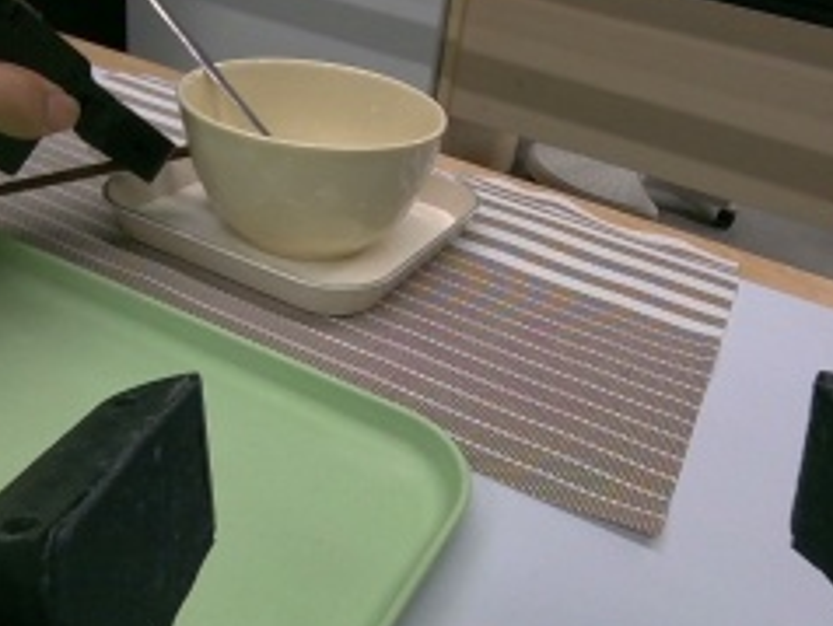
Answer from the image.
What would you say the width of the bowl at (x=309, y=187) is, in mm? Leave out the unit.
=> 102
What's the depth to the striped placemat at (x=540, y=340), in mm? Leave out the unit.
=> 338
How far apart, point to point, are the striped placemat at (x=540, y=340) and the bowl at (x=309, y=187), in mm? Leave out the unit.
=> 119
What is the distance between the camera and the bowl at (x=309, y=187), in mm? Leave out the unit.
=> 311
